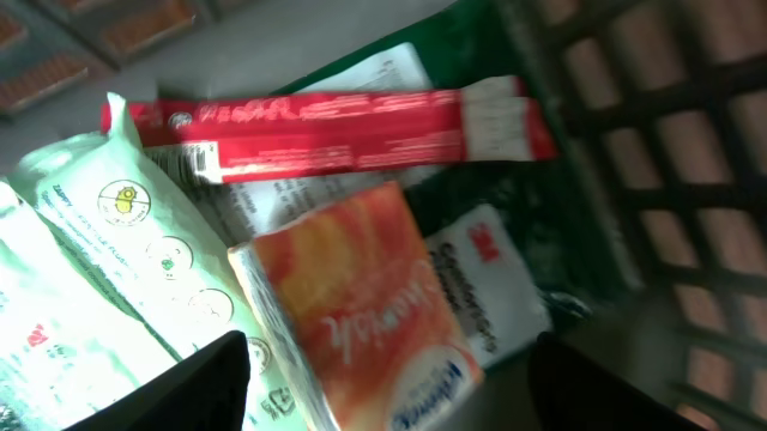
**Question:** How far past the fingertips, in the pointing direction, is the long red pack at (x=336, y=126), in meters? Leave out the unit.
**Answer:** 0.059

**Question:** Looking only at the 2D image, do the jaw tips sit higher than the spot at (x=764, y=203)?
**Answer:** no

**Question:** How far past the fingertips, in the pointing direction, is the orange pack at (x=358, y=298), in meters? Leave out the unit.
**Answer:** 0.013

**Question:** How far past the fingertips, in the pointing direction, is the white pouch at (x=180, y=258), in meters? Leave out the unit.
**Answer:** 0.023

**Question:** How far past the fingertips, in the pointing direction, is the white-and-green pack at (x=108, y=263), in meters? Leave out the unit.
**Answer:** 0.021

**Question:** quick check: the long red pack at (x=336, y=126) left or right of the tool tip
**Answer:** left

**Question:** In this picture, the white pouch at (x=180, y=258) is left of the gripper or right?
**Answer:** left

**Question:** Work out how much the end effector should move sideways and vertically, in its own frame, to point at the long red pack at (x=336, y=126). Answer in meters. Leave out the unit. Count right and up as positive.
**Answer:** (-0.016, 0.042)

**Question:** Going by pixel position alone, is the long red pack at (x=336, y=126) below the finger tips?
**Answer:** no

